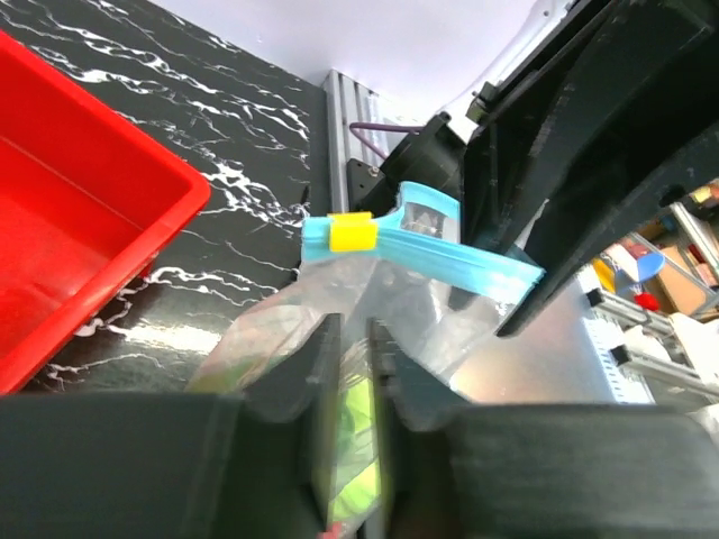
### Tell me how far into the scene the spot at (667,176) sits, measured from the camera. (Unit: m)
0.150 meters

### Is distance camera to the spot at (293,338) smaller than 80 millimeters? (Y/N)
N

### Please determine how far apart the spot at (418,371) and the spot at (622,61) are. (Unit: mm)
114 millimeters

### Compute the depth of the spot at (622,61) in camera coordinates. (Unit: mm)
132 millimeters

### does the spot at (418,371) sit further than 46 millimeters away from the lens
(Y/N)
Y

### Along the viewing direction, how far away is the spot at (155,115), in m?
0.434 meters

